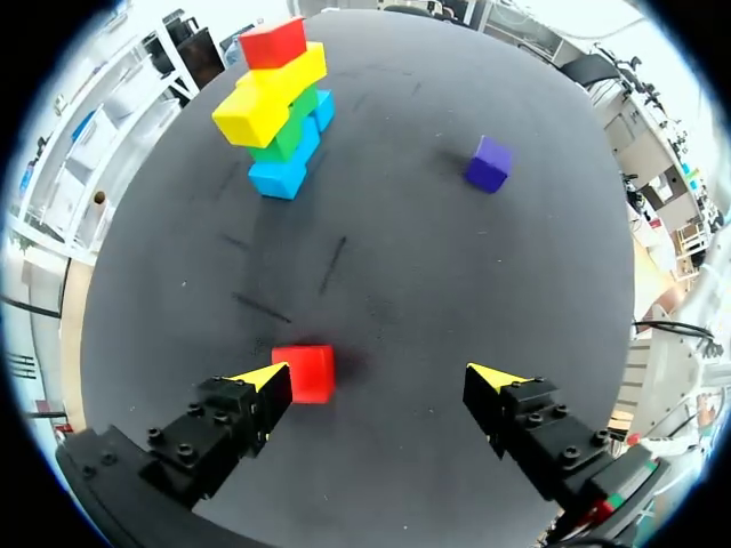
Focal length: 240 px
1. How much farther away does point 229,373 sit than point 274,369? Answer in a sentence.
Along the optical axis, point 229,373 is offset behind point 274,369 by 48 mm.
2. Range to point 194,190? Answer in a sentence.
From the look of it, point 194,190 is 173 mm from the camera.
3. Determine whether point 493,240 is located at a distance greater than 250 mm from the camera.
No.
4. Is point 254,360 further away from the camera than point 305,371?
Yes.
